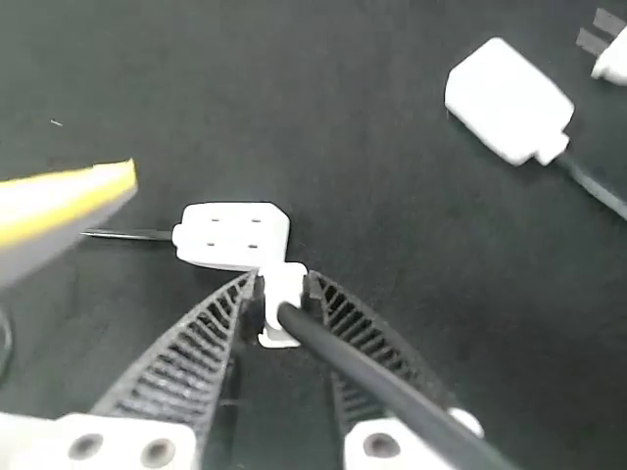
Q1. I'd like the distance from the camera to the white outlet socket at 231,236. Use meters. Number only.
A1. 0.204

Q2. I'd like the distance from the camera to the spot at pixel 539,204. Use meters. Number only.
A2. 0.193

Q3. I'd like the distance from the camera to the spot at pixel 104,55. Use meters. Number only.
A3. 0.286

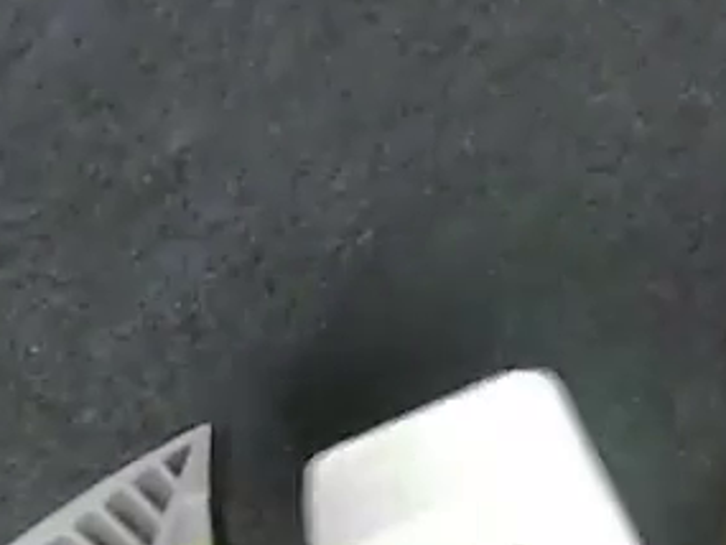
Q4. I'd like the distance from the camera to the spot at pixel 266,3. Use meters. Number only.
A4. 0.110

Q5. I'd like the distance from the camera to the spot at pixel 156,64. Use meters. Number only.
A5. 0.111

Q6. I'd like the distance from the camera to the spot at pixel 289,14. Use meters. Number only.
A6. 0.111

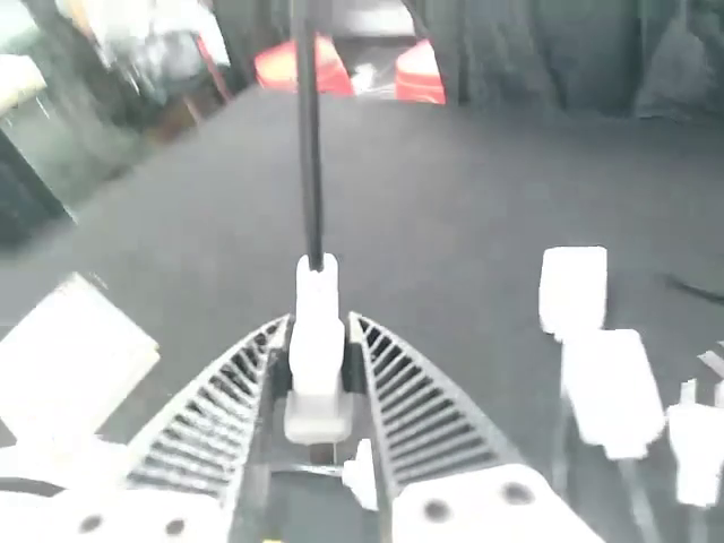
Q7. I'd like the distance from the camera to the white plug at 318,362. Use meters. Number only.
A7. 0.116

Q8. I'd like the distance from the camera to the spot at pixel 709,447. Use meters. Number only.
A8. 0.213

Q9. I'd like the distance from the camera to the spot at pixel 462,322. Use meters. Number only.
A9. 0.306

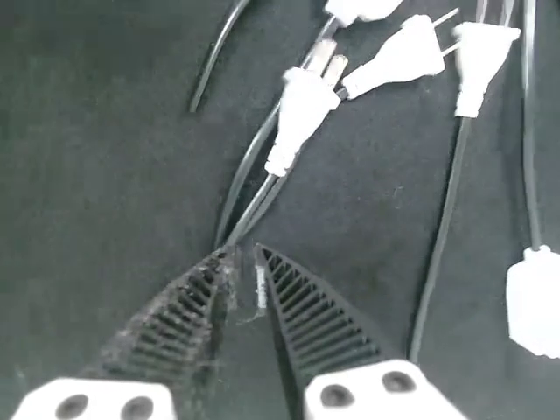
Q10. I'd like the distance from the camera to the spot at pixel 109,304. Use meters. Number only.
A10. 0.163

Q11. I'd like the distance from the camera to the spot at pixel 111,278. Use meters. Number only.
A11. 0.161

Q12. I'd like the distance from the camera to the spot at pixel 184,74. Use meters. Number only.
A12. 0.151

